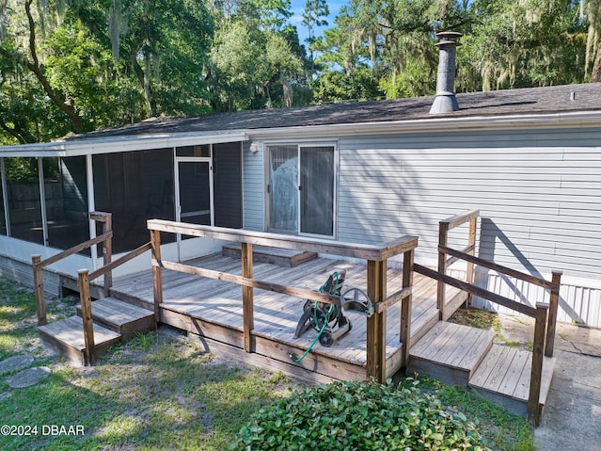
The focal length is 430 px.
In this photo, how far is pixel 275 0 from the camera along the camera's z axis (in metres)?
29.6

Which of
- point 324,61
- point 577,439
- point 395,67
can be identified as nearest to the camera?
point 577,439

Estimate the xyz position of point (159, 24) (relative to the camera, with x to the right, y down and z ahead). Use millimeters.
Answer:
(-4582, -6540, 13846)

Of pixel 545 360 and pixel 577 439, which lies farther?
pixel 545 360

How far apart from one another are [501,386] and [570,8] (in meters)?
13.9

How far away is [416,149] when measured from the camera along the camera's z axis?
20.4 ft

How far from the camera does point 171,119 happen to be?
42.7ft

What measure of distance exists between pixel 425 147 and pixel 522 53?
31.9ft

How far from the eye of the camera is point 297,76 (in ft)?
85.8

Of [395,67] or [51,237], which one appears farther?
[395,67]

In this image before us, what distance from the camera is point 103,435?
3180 mm

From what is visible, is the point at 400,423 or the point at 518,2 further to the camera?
the point at 518,2

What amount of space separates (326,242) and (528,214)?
3.44 meters

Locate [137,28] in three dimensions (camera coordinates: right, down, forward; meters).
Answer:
(-5.15, -6.23, 13.50)

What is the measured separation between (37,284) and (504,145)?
6031 mm

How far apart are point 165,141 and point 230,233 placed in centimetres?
274

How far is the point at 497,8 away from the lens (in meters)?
14.2

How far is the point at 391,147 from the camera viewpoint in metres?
6.43

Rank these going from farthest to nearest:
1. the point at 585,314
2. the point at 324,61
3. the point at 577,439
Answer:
1. the point at 324,61
2. the point at 585,314
3. the point at 577,439

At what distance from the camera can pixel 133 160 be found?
6.11m

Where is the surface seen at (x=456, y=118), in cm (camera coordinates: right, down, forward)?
(207, -142, 565)

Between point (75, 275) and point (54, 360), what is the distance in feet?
6.11

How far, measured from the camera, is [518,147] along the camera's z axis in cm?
548
